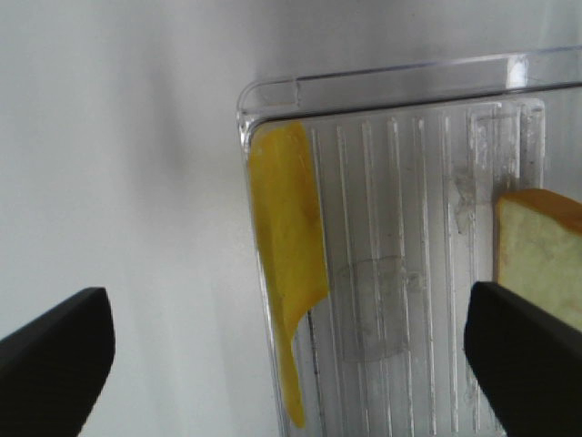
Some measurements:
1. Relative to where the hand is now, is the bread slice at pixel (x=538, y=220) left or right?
right
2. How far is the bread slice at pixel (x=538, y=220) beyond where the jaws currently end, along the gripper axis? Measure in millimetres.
57
